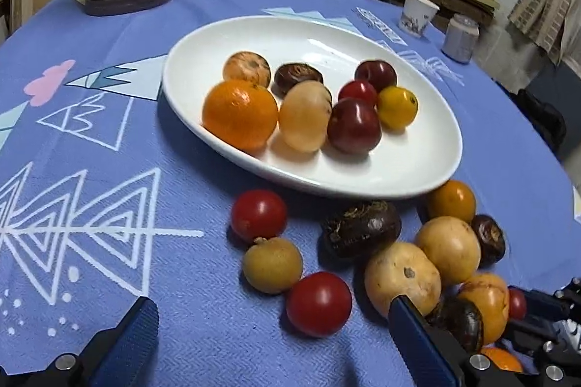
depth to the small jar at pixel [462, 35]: 416 millimeters
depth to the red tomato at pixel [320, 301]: 130 millimeters
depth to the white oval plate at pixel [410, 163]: 222 millimeters
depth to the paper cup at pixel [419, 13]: 445 millimeters
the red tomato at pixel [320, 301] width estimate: 31 millimeters
